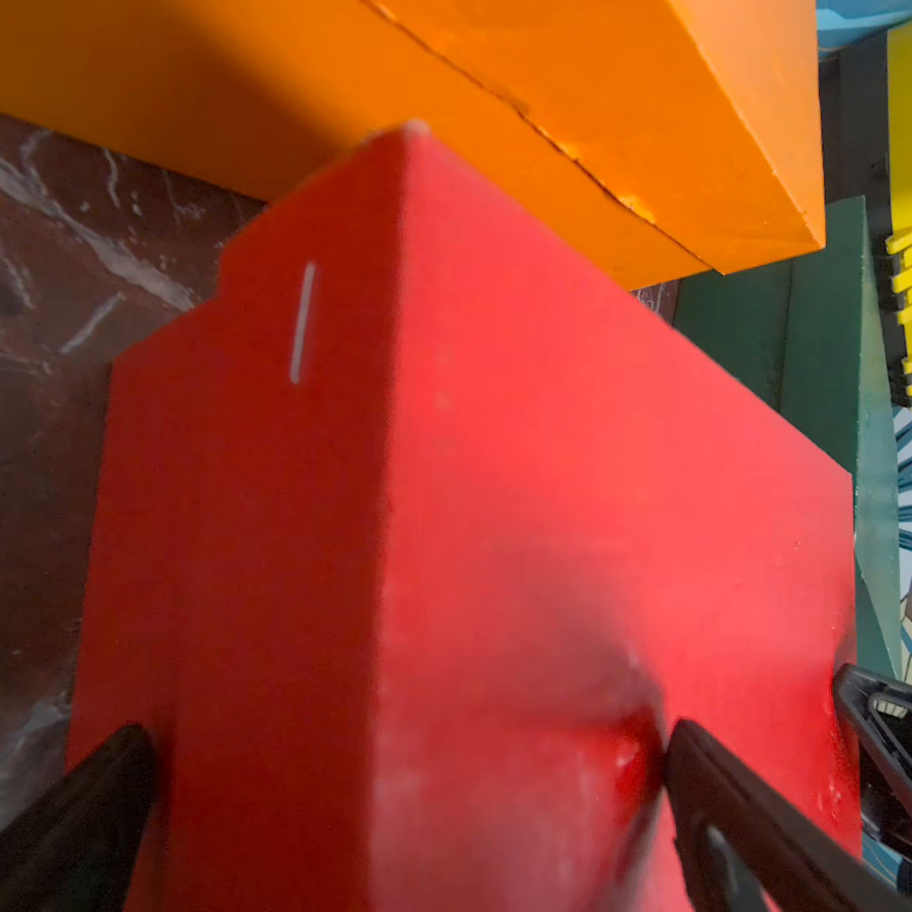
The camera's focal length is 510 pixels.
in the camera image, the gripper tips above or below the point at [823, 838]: Above
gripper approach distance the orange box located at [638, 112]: 8.7 cm
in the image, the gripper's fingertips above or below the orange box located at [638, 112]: Below
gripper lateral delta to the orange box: Right 5.7 cm
